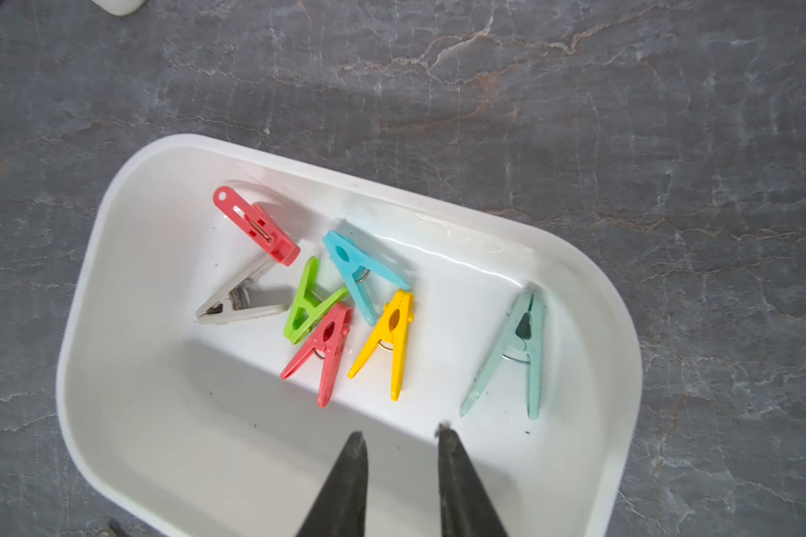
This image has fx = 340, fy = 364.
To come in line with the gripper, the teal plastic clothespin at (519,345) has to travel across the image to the left.
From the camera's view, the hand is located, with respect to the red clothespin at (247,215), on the right.
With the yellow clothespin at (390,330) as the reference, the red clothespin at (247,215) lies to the left in the picture.
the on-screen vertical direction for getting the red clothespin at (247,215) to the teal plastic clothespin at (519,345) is down
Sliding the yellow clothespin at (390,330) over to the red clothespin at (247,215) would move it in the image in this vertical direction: up.
